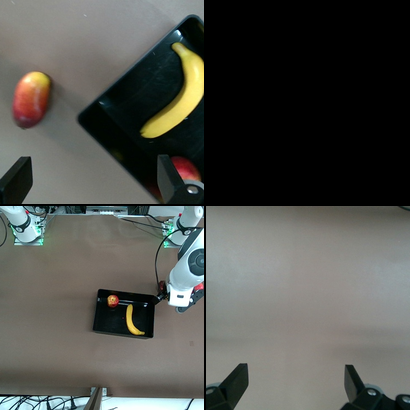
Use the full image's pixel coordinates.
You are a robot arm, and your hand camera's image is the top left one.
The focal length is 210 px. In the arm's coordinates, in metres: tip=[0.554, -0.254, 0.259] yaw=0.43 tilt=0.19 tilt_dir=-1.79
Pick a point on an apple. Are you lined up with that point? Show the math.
Apple: pixel (186, 168)
Going straight down, the gripper lands at: (120, 78)
Gap right in the picture ≈ 0.128 m
Gap up in the picture ≈ -0.163 m
Picture right, in the arm's axes = (cos(yaw), sin(yaw)) = (cos(0.43), sin(0.43)) = (0.909, 0.417)
Picture up, in the arm's axes = (-sin(yaw), cos(yaw)) = (-0.417, 0.909)
Move = gap right × picture right + gap up × picture up = 0.128 × (0.909, 0.417) + (-0.163) × (-0.417, 0.909) = (0.184, -0.095) m
New position = tip + move = (0.554, -0.254) + (0.184, -0.095) = (0.738, -0.349) m
Distance to move = √(0.184² + (-0.095)²) = 0.207 m
Lined up (within 0.02 m)? 0.207 ≥ 0.02, so no
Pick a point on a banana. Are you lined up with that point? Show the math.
Banana: pixel (180, 93)
Going straight down, the gripper lands at: (120, 78)
Gap right in the picture ≈ 0.116 m
Gap up in the picture ≈ -0.025 m
Picture right, in the arm's axes = (cos(yaw), sin(yaw)) = (cos(0.43), sin(0.43)) = (0.909, 0.417)
Picture up, in the arm's axes = (-sin(yaw), cos(yaw)) = (-0.417, 0.909)
Move = gap right × picture right + gap up × picture up = 0.116 × (0.909, 0.417) + (-0.025) × (-0.417, 0.909) = (0.116, 0.026) m
New position = tip + move = (0.554, -0.254) + (0.116, 0.026) = (0.670, -0.228) m
Distance to move = √(0.116² + 0.026²) = 0.119 m
Lined up (within 0.02 m)? 0.119 ≥ 0.02, so no
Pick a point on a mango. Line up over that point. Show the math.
Mango: pixel (32, 99)
Going straight down, the gripper lands at: (120, 78)
Gap right in the picture ≈ -0.166 m
Gap up in the picture ≈ -0.031 m
Picture right, in the arm's axes = (cos(yaw), sin(yaw)) = (cos(0.43), sin(0.43)) = (0.909, 0.417)
Picture up, in the arm's axes = (-sin(yaw), cos(yaw)) = (-0.417, 0.909)
Move = gap right × picture right + gap up × picture up = -0.166 × (0.909, 0.417) + (-0.031) × (-0.417, 0.909) = (-0.138, -0.097) m
New position = tip + move = (0.554, -0.254) + (-0.138, -0.097) = (0.416, -0.351) m
Distance to move = √((-0.138)² + (-0.097)²) = 0.169 m
Lined up before moving (within 0.02 m)? 0.169 ≥ 0.02, so no
